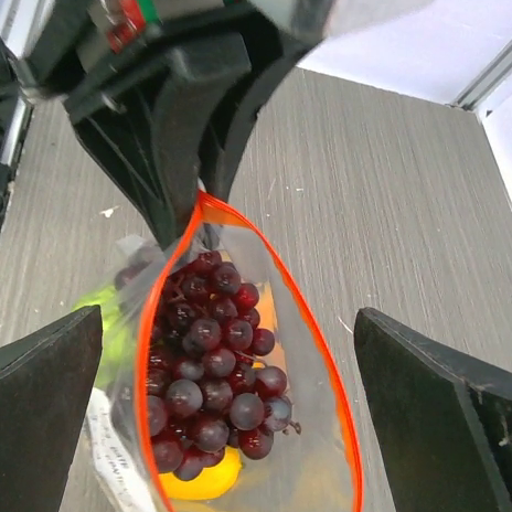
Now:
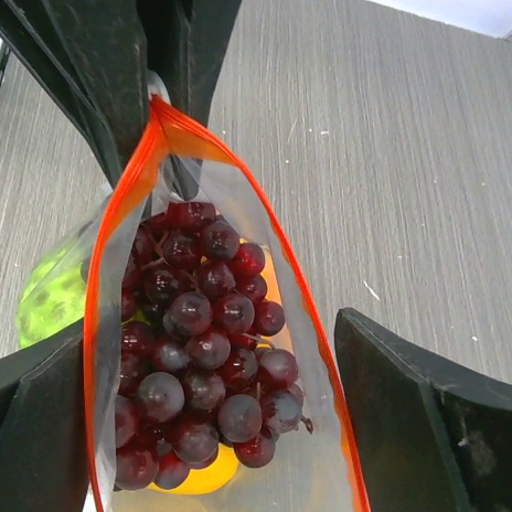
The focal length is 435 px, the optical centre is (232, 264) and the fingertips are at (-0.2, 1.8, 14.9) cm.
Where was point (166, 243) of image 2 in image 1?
[183, 283]
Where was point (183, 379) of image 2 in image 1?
[200, 385]
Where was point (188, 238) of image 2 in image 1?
[201, 279]
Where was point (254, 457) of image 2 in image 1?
[256, 449]
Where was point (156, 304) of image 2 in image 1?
[175, 330]
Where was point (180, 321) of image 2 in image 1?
[197, 339]
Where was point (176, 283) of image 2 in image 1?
[193, 313]
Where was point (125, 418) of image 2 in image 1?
[159, 412]
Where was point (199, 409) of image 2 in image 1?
[212, 409]
